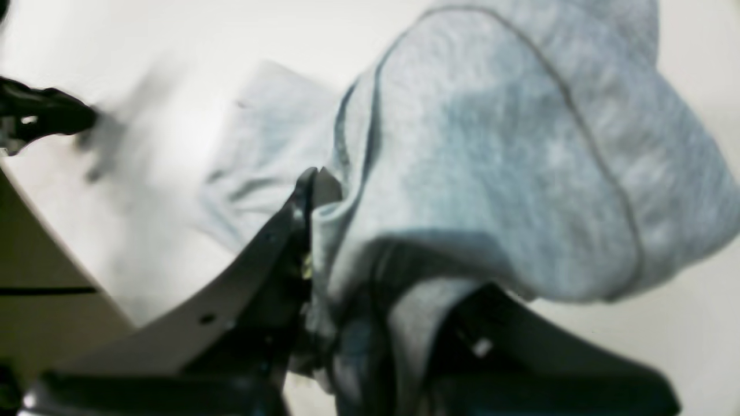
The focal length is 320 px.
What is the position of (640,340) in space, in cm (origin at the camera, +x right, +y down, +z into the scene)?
(14.7, 7.2, 17.1)

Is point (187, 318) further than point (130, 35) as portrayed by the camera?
No

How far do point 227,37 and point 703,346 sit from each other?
39.9 cm

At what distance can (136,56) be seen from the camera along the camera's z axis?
32.5 cm

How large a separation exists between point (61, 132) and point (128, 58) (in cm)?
10.4

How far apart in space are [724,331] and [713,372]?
22mm

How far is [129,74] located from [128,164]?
0.314 feet

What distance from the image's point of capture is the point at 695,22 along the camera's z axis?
17.4 centimetres

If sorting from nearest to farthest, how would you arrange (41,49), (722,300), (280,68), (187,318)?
(187,318)
(722,300)
(280,68)
(41,49)

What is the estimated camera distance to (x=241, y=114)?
270 millimetres

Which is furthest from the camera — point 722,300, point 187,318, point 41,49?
point 41,49

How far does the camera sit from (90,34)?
0.354m

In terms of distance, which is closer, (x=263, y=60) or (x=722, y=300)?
(x=722, y=300)

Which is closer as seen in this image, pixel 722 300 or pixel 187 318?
pixel 187 318

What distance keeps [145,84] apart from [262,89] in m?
0.148

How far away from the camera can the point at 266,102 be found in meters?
0.258

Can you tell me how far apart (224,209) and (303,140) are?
9.2cm

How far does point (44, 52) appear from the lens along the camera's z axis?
38.4 cm

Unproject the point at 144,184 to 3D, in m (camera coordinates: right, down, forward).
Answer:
(-0.220, -0.023, 0.308)

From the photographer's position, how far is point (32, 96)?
300 millimetres

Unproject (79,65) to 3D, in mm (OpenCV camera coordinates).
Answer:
(-333, -164, 357)

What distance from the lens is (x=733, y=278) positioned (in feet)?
0.524

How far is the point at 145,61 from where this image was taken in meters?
0.320
